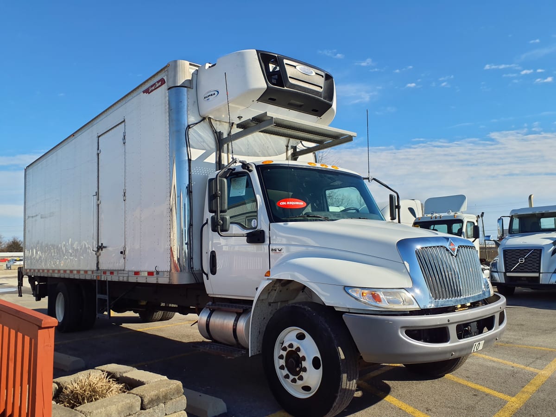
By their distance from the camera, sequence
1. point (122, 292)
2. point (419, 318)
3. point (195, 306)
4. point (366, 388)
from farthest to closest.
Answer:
1. point (122, 292)
2. point (195, 306)
3. point (366, 388)
4. point (419, 318)

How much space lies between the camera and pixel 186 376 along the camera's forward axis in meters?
5.78

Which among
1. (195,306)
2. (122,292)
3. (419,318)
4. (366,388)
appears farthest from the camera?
(122,292)

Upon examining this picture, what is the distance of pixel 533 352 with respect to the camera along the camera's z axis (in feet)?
21.4

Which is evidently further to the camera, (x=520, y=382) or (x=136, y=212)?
(x=136, y=212)

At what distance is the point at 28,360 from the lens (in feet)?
10.6

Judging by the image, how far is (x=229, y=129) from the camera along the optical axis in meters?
6.25

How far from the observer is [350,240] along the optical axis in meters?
4.24

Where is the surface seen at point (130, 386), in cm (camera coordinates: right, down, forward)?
(-133, 161, 403)

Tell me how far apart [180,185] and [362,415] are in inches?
138

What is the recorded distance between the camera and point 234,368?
620 cm

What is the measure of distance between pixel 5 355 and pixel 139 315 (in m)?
7.60

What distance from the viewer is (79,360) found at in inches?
243

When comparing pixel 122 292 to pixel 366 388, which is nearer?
pixel 366 388

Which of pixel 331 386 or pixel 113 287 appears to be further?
pixel 113 287

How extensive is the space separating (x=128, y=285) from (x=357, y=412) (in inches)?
182

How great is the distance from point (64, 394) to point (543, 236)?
44.9ft

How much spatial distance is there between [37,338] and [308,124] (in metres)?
4.16

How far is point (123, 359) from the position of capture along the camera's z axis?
682cm

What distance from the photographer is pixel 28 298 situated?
1752 cm

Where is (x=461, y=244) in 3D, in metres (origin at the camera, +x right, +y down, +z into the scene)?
(1.84, 0.36, 4.45)

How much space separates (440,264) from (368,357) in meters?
1.10

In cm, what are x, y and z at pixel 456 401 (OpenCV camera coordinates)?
(183, 198, 456)
